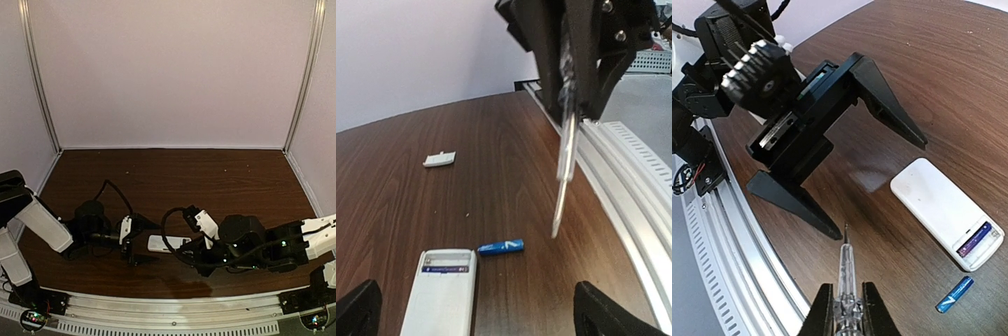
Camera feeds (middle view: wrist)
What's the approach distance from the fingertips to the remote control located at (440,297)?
53mm.
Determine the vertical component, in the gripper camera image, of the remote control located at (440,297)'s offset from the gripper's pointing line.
75mm down.
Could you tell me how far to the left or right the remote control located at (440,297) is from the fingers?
29mm to the left.
